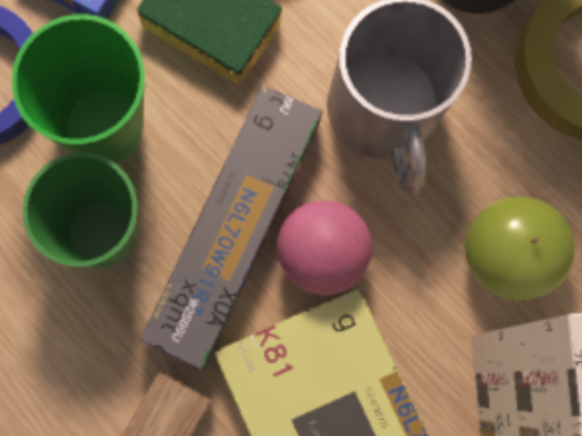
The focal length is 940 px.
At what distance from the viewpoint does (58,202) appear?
24.06 inches

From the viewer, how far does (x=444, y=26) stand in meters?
0.600

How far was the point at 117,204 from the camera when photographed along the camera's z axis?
0.650m

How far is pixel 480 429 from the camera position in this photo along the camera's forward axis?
636 millimetres

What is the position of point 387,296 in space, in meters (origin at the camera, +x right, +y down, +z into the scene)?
(0.065, 0.054, 0.654)

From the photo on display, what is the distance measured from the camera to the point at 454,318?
0.653m

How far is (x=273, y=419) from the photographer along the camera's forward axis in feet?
2.011

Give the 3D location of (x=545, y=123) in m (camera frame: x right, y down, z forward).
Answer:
(0.176, -0.066, 0.681)

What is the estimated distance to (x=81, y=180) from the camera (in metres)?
0.608

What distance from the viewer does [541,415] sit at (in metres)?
0.506

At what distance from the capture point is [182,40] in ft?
2.139
